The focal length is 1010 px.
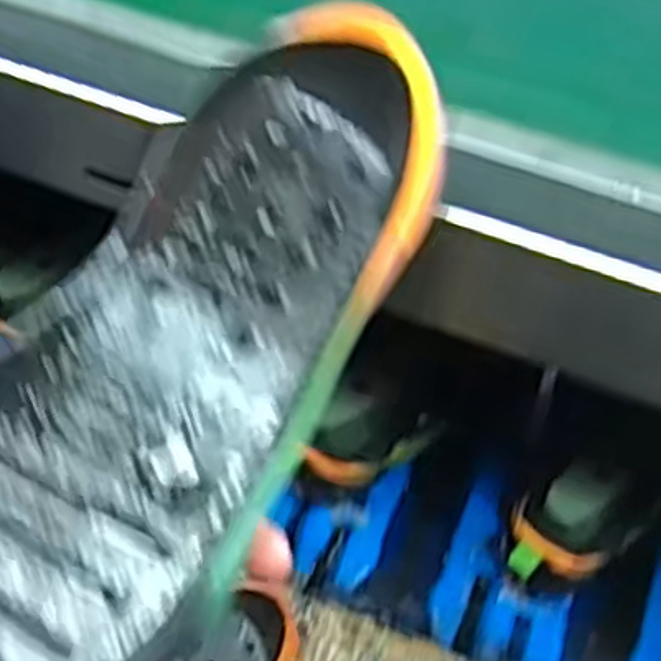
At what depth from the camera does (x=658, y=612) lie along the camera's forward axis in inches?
29.44

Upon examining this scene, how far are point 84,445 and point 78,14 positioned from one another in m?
0.246

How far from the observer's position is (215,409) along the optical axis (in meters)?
0.296

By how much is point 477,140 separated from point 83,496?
23.0 cm

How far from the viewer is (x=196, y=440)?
0.962 ft

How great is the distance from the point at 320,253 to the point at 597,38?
0.213 meters

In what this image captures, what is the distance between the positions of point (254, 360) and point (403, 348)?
0.382m

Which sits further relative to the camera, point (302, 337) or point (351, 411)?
point (351, 411)

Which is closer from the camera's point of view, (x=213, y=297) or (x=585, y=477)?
(x=213, y=297)

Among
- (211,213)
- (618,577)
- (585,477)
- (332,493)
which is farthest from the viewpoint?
(618,577)

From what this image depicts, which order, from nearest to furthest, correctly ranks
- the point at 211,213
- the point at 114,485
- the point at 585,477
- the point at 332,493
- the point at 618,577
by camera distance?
the point at 114,485
the point at 211,213
the point at 585,477
the point at 332,493
the point at 618,577

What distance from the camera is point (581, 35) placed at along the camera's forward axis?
46.7 centimetres

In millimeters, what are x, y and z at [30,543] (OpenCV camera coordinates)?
(-84, 60, 275)

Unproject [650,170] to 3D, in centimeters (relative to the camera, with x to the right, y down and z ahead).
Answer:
(12.8, -6.4, 42.4)

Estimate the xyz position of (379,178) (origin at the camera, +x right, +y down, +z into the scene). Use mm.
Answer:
(16, -51, 341)

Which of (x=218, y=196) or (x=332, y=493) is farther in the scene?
(x=332, y=493)

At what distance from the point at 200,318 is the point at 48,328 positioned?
0.046 metres

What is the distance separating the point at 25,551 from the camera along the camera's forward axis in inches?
10.75

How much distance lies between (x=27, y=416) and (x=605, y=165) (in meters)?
0.257

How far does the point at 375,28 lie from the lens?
32.3 cm

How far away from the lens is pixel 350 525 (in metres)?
0.761

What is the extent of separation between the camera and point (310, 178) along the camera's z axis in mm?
335

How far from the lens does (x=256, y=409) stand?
0.298 m
